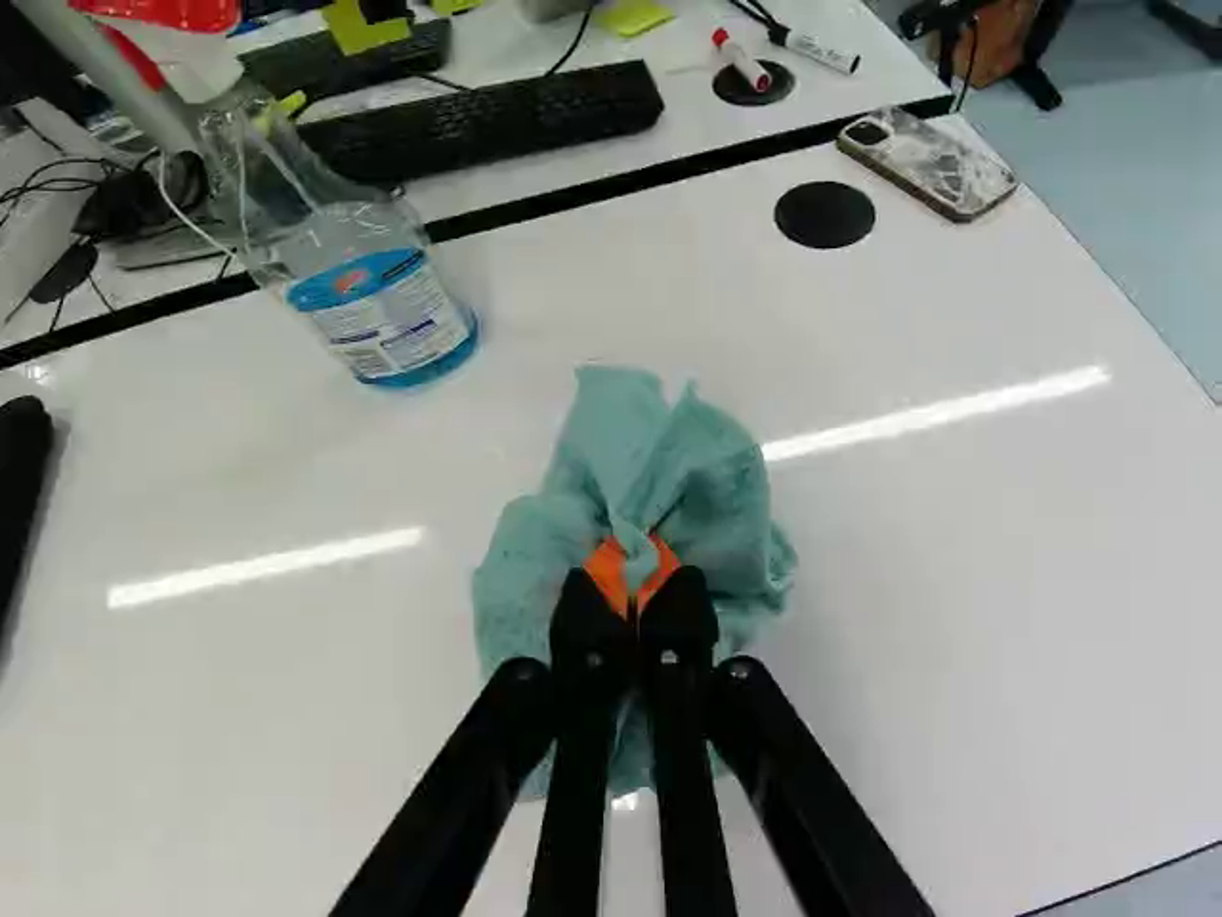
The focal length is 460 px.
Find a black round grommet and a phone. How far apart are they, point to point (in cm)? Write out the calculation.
Black round grommet: at (823, 216), depth ≈ 42.3 cm
Phone: at (928, 163), depth ≈ 42.7 cm
Offset across the image ≈ 11.7 cm
Depth offset = 42.7 - 42.3 = 0.4 cm
Total distance = sqrt(offset across the image^2 + depth offset^2) = sqrt(11.7^2 + 0.4^2) = 11.7 cm
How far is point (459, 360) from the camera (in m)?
0.390
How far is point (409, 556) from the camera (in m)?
0.323
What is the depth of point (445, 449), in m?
0.360
